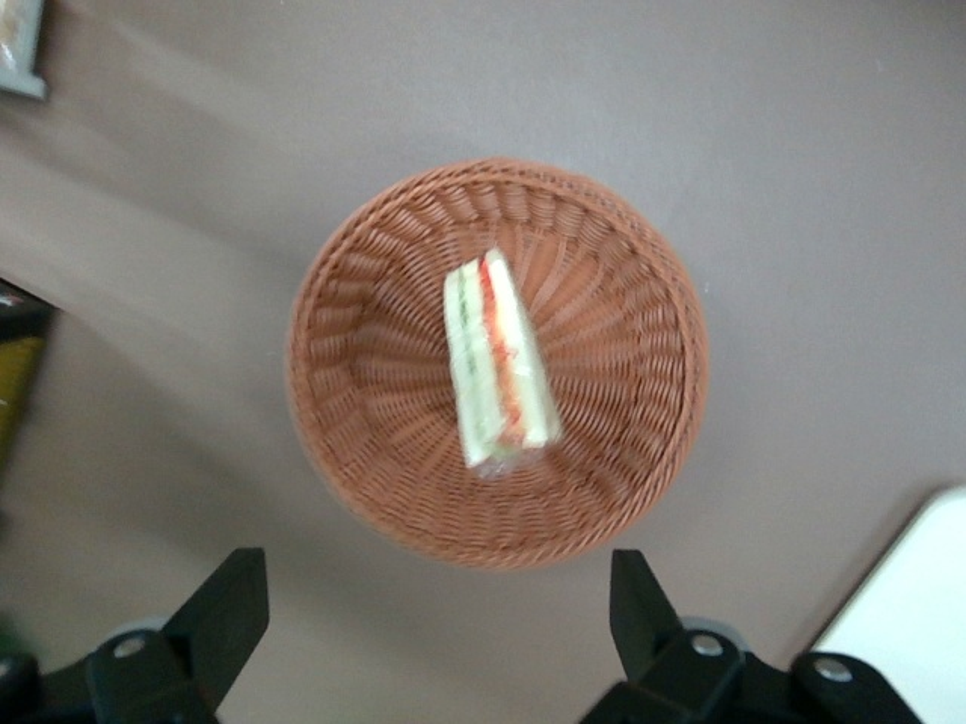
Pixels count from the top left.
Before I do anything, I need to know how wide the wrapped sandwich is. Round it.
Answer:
about 6 cm
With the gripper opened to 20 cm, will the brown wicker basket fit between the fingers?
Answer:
nope
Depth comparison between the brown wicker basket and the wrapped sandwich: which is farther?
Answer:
the brown wicker basket
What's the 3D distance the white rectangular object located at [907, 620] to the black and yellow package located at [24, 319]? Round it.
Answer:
about 75 cm
